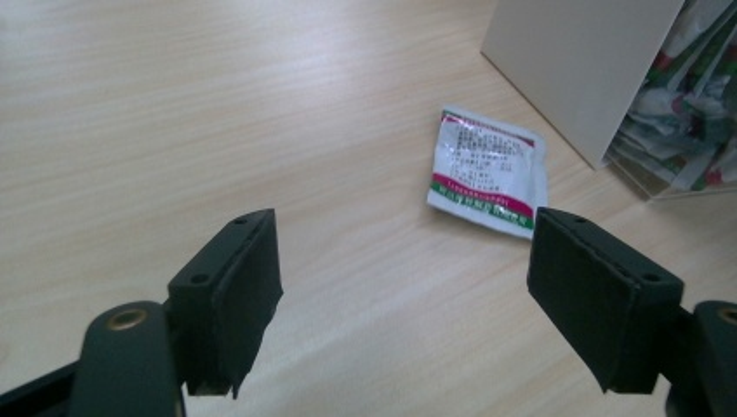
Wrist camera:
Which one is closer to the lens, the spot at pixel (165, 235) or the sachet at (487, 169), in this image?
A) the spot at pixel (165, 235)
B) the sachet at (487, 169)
A)
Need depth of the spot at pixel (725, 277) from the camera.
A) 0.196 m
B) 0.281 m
A)
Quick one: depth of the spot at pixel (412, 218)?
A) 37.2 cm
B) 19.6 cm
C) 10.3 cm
B)
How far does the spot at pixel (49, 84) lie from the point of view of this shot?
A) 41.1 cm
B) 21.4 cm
B)
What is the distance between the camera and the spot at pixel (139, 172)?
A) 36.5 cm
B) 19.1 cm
B)
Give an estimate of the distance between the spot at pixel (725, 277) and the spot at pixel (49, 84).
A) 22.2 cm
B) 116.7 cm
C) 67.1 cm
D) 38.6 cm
D)
